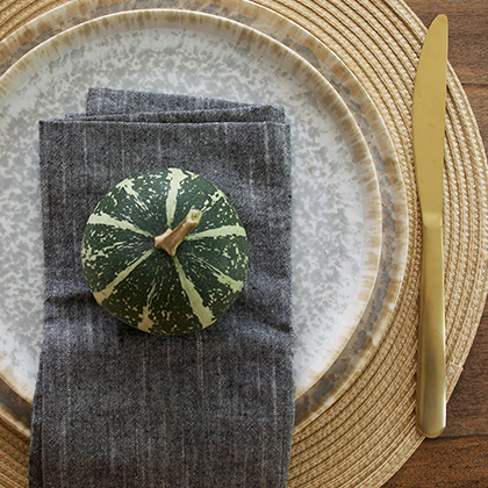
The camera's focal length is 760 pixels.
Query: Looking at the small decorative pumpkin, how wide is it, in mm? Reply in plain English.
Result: A grasp on the small decorative pumpkin requires a jaw opening of about 81 mm.
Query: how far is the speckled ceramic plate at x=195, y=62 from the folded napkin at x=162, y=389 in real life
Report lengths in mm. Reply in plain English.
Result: The direct distance between the folded napkin at x=162, y=389 and the speckled ceramic plate at x=195, y=62 works out to 191 mm.
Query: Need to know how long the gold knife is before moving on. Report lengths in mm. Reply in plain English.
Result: The length of the gold knife is about 247 mm.
